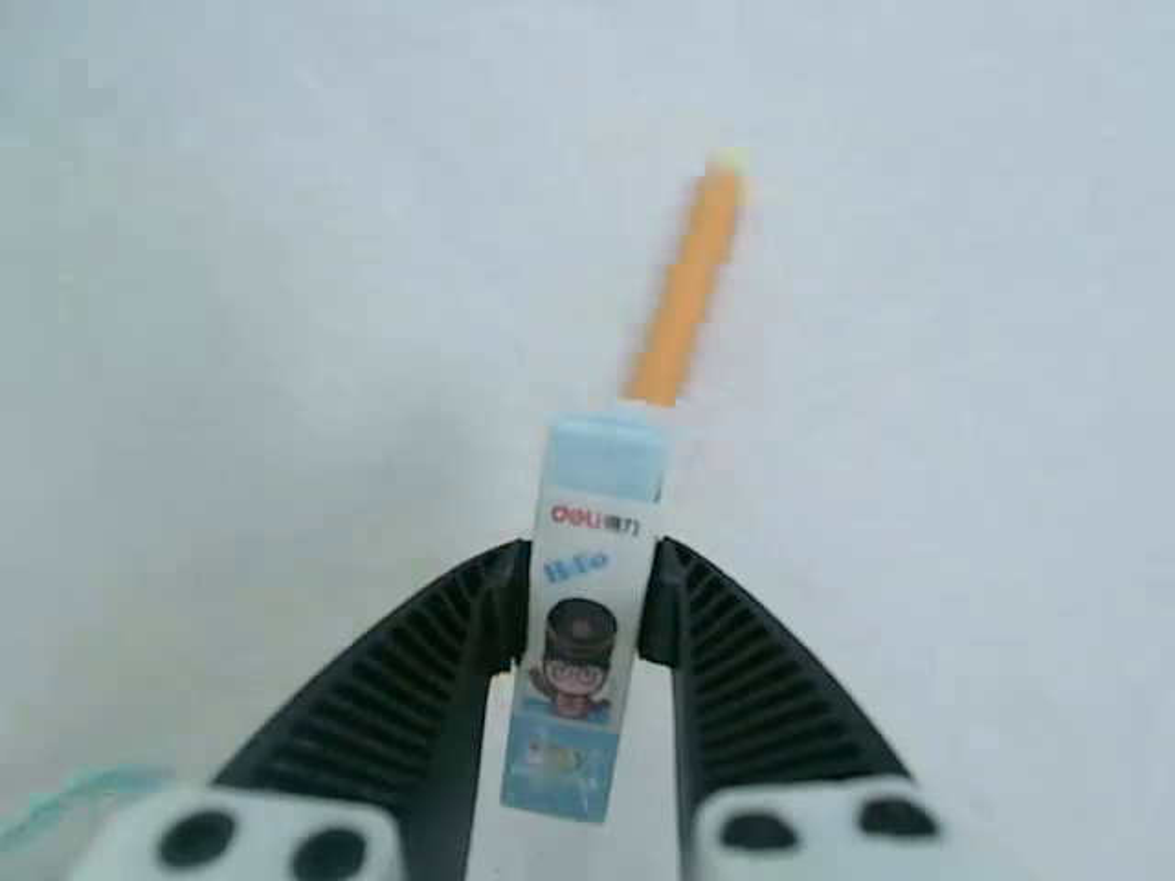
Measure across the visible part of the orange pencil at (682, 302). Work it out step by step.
Real span ≈ 6.1 cm
Opposite edges: (648, 405), (733, 153)
Span in pixels = √((733 − 648)² + (405 − 153)²) = 266 px
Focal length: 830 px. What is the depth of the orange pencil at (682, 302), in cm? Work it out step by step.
Depth = focal length × real span ÷ span in pixels = 830 × 6.1 ÷ 266 = 19.0 cm
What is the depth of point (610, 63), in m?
0.19
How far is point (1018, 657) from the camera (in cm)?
19.8
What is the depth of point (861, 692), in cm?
20.3
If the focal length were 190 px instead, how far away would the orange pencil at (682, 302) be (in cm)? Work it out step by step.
Depth = focal length × real span ÷ span in pixels = 190 × 6.1 ÷ 266 = 4.4 cm
